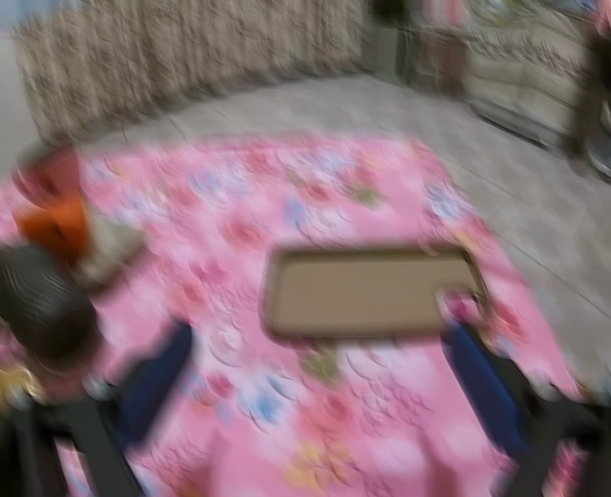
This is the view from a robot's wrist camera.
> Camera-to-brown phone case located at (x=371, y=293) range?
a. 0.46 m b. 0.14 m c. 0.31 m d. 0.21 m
d.
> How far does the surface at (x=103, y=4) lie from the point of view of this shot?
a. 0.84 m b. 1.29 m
b.
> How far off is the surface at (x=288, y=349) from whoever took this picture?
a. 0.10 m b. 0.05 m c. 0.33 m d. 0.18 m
d.
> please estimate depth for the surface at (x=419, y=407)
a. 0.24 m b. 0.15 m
b.
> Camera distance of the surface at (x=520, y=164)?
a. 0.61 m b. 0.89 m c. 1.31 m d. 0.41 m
c.
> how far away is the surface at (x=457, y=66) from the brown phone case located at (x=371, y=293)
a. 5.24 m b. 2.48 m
b.
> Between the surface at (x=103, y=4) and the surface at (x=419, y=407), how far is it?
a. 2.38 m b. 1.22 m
a.
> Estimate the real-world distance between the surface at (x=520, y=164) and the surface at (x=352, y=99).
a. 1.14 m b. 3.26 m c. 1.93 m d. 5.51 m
a.
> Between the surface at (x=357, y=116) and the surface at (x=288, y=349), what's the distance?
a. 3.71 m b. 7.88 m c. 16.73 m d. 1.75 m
d.
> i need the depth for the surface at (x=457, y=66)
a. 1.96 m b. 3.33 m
a.
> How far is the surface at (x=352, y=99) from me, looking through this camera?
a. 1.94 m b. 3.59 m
a.
